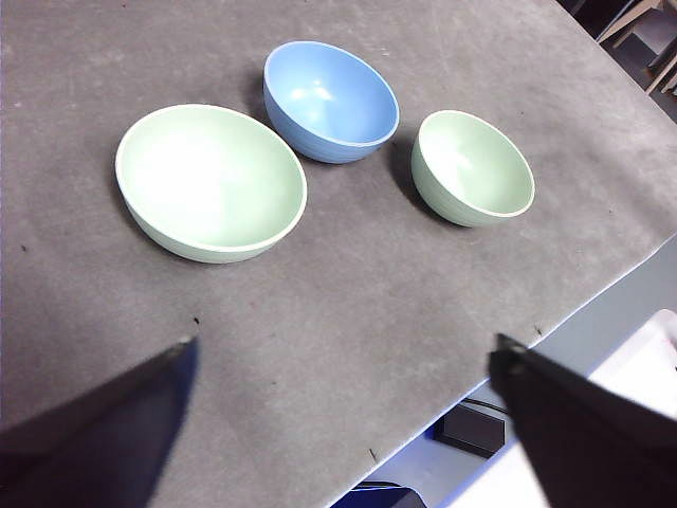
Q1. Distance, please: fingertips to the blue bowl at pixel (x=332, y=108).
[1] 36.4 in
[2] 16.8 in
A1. 2

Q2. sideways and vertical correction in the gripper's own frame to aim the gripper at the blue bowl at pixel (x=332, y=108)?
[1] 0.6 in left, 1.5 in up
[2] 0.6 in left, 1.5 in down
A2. 1

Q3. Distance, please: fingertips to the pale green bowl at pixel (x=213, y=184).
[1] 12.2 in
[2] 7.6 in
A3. 1

